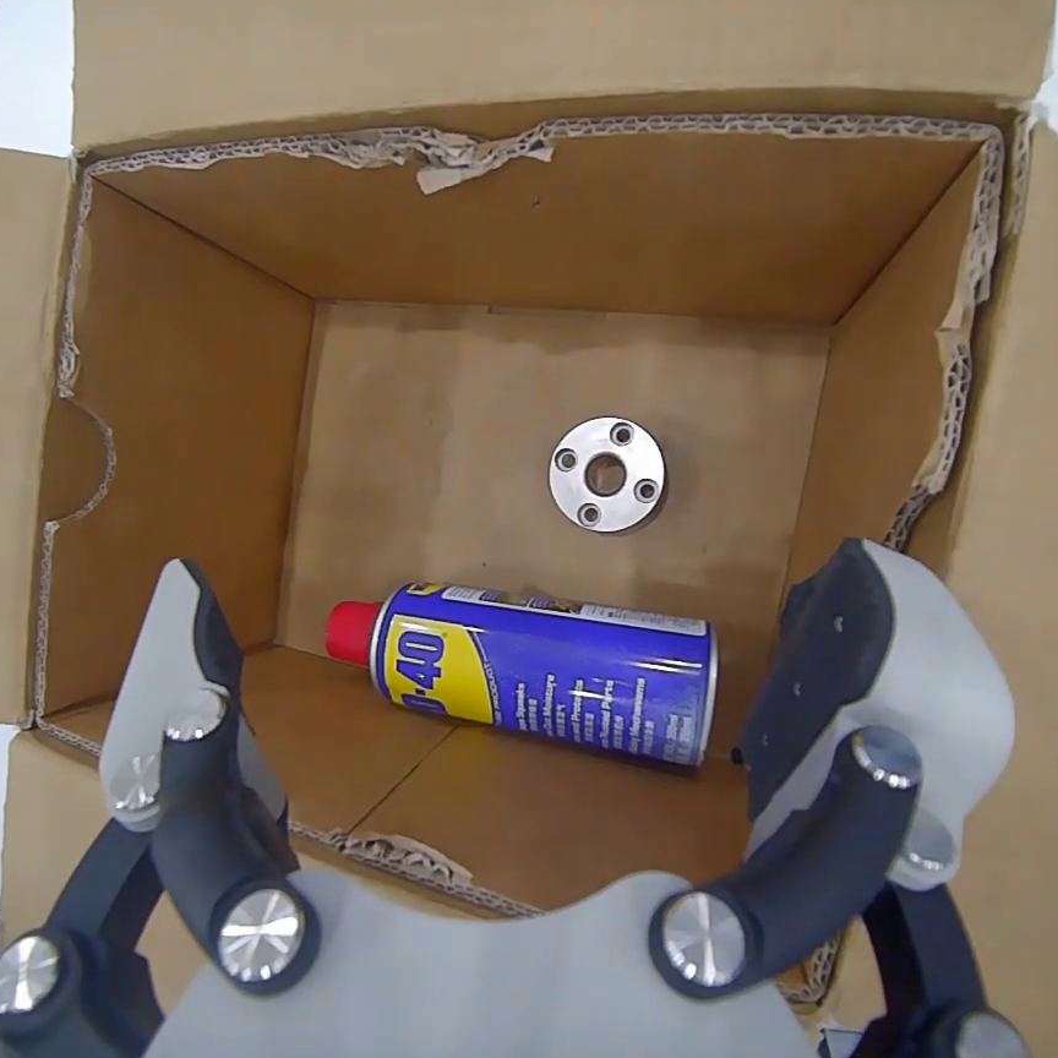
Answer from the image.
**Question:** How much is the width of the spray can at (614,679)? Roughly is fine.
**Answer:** 61 mm

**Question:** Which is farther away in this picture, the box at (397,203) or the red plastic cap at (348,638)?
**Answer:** The red plastic cap

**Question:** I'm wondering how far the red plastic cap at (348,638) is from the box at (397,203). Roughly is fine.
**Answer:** 198 mm

